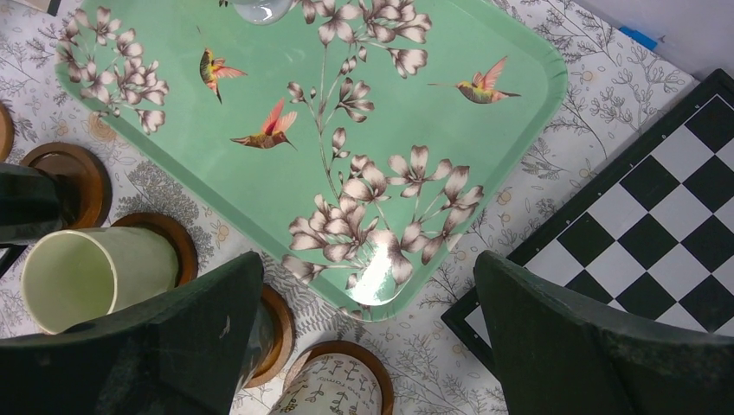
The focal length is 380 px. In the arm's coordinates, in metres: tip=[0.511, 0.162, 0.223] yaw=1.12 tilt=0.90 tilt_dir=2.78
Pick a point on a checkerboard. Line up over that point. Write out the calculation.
Checkerboard: pixel (635, 245)
Going straight down, the gripper lands at: (396, 234)
Error right in the image ≈ 0.206 m
Error up in the image ≈ -0.009 m
Image right, in the arm's axes = (cos(yaw), sin(yaw)) = (cos(1.12), sin(1.12)) = (0.436, 0.900)
Image up, in the arm's axes = (-sin(yaw), cos(yaw)) = (-0.900, 0.436)
Move = error right × image right + error up × image up = 0.206 × (0.436, 0.900) + (-0.009) × (-0.900, 0.436) = (0.098, 0.181) m
New position = tip + move = (0.511, 0.162) + (0.098, 0.181) = (0.609, 0.343) m
Length of the move = √(0.098² + 0.181²) = 0.206 m
Lined up before moving (within 0.02 m)? 0.206 ≥ 0.02, so no
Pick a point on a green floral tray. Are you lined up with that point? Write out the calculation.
Green floral tray: pixel (347, 157)
Going straight down, the gripper lands at: (396, 234)
Error right in the image ≈ -0.047 m
Error up in the image ≈ 0.075 m
Image right, in the arm's axes = (cos(yaw), sin(yaw)) = (cos(1.12), sin(1.12)) = (0.436, 0.900)
Image up, in the arm's axes = (-sin(yaw), cos(yaw)) = (-0.900, 0.436)
Move = error right × image right + error up × image up = -0.047 × (0.436, 0.900) + 0.075 × (-0.900, 0.436) = (-0.088, -0.010) m
New position = tip + move = (0.511, 0.162) + (-0.088, -0.010) = (0.423, 0.152) m
Length of the move = √((-0.088)² + (-0.010)²) = 0.089 m
Lined up (within 0.02 m)? 0.089 ≥ 0.02, so no
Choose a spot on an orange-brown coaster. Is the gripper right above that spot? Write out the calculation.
Orange-brown coaster: pixel (276, 306)
Going straight down, the gripper lands at: (396, 234)
Error right in the image ≈ -0.119 m
Error up in the image ≈ -0.072 m
Image right, in the arm's axes = (cos(yaw), sin(yaw)) = (cos(1.12), sin(1.12)) = (0.436, 0.900)
Image up, in the arm's axes = (-sin(yaw), cos(yaw)) = (-0.900, 0.436)
Move = error right × image right + error up × image up = -0.119 × (0.436, 0.900) + (-0.072) × (-0.900, 0.436) = (0.013, -0.138) m
New position = tip + move = (0.511, 0.162) + (0.013, -0.138) = (0.524, 0.024) m
Length of the move = √(0.013² + (-0.138)²) = 0.139 m
Lined up (within 0.02 m)? 0.139 ≥ 0.02, so no
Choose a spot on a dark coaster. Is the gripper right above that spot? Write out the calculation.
Dark coaster: pixel (60, 159)
Going straight down, the gripper lands at: (396, 234)
Error right in the image ≈ -0.359 m
Error up in the image ≈ 0.079 m
Image right, in the arm's axes = (cos(yaw), sin(yaw)) = (cos(1.12), sin(1.12)) = (0.436, 0.900)
Image up, in the arm's axes = (-sin(yaw), cos(yaw)) = (-0.900, 0.436)
Move = error right × image right + error up × image up = -0.359 × (0.436, 0.900) + 0.079 × (-0.900, 0.436) = (-0.228, -0.289) m
New position = tip + move = (0.511, 0.162) + (-0.228, -0.289) = (0.283, -0.127) m
Length of the move = √((-0.228)² + (-0.289)²) = 0.368 m
Lined up (within 0.02 m)? 0.368 ≥ 0.02, so no
